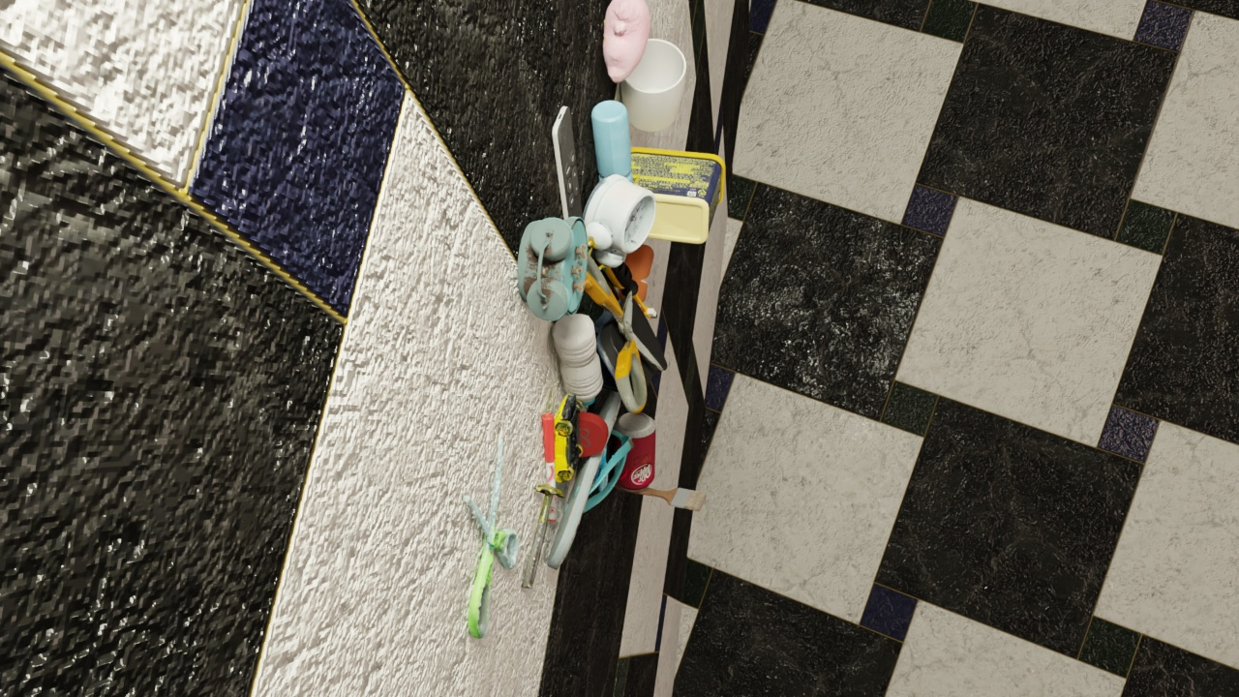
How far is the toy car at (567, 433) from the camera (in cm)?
95.9
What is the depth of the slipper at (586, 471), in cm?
105.8
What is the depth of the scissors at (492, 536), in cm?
77.4
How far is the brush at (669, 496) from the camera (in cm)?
136.7
